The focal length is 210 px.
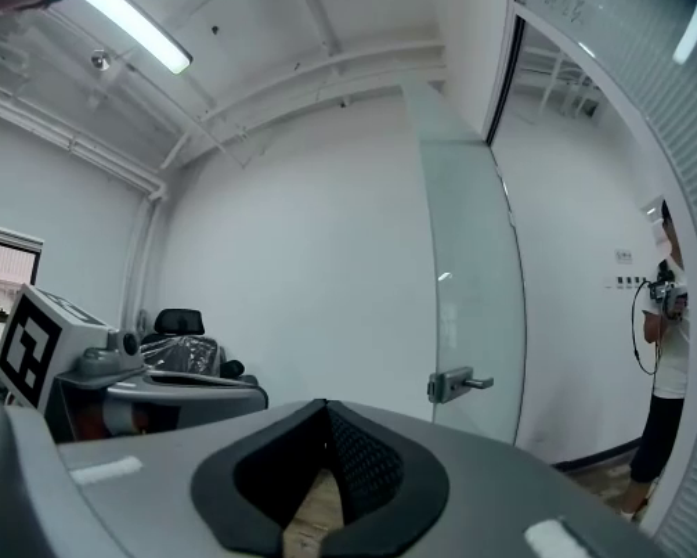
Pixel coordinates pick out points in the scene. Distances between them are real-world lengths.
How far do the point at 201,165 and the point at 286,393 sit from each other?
308.4cm

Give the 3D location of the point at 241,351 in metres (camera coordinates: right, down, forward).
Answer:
(-0.894, 0.592, 1.542)

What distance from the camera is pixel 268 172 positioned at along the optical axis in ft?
6.324

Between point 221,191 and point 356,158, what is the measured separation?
5.006 feet

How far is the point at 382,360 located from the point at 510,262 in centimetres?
94.7

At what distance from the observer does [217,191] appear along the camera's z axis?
208.6cm

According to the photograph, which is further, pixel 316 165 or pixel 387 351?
pixel 316 165

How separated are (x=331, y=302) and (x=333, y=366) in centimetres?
44.4

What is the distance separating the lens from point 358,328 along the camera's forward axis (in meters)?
1.365

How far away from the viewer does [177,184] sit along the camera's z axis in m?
2.352

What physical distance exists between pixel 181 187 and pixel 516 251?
3693 millimetres

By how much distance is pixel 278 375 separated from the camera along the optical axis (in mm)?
1418

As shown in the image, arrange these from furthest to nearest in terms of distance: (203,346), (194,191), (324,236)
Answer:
1. (194,191)
2. (324,236)
3. (203,346)

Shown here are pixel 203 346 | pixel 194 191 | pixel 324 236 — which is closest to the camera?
pixel 203 346

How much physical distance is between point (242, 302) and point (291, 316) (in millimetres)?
499

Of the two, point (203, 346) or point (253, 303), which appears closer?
point (203, 346)

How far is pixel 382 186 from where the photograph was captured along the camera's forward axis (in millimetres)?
1568

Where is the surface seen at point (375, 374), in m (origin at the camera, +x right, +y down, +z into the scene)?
(0.184, 0.617, 1.273)

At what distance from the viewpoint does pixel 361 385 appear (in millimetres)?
1276

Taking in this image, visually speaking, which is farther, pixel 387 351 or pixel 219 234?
pixel 219 234

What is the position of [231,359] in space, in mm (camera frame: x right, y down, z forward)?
(-1001, 678, 1545)

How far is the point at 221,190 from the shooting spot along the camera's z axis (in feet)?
6.790

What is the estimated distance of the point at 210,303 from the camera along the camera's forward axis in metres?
1.730
